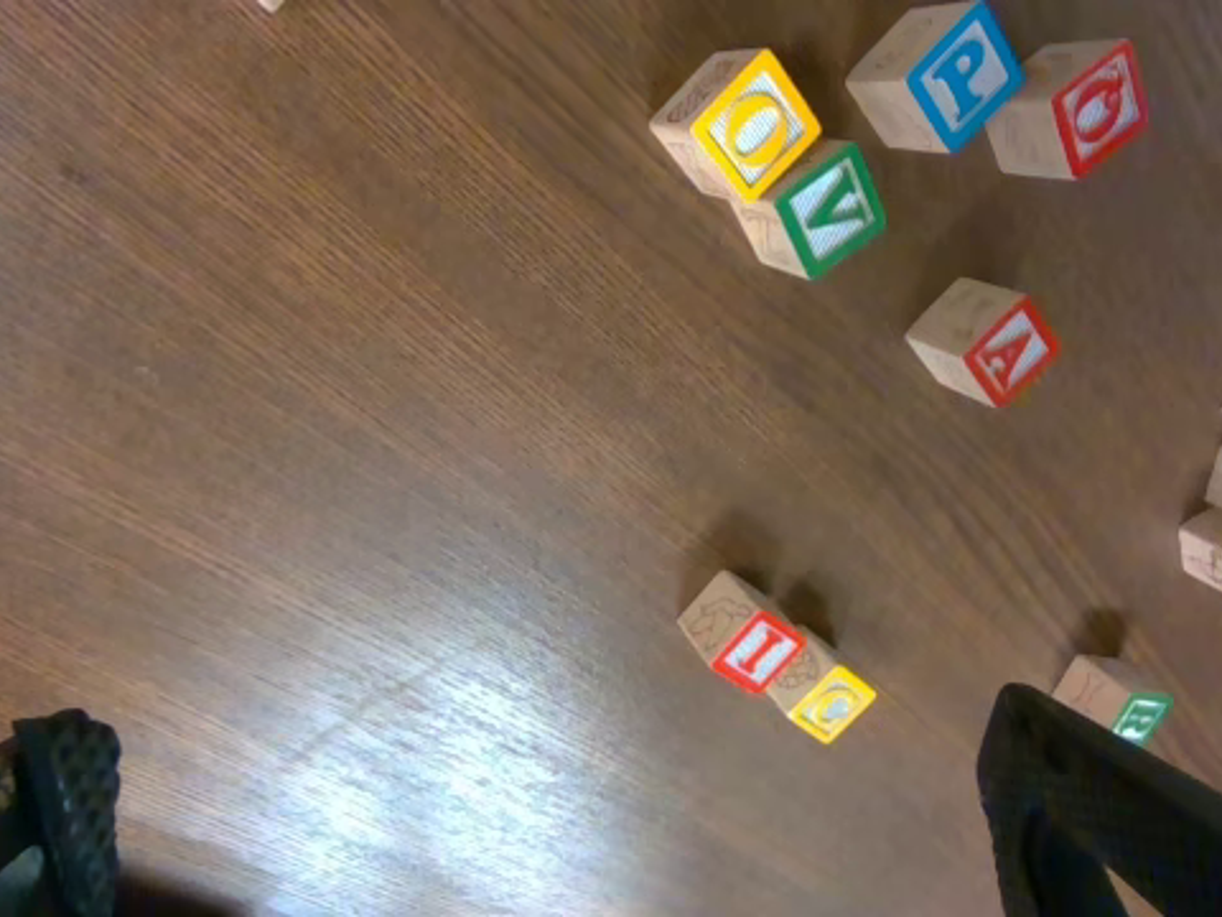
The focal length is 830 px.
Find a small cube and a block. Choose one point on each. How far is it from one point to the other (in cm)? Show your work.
Small cube: at (1108, 691), depth ≈ 38.8 cm
Block: at (983, 342), depth ≈ 27.9 cm
Gap in the image plane ≈ 19.3 cm
Depth gap = 38.8 - 27.9 = 10.9 cm
Distance = sqrt(gap in the image plane^2 + depth gap^2) = sqrt(19.3^2 + 10.9^2) = 22.2 cm
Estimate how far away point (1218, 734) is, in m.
0.465
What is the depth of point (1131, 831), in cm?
6.7
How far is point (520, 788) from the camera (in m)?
0.351
